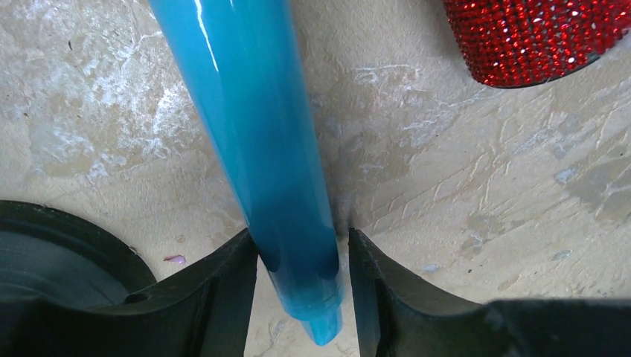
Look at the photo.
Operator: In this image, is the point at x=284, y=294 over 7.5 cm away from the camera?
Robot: yes
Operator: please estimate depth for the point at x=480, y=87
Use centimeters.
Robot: approximately 11.8 cm
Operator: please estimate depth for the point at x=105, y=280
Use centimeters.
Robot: approximately 15.1 cm
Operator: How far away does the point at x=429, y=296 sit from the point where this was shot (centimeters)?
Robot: approximately 7.2 cm
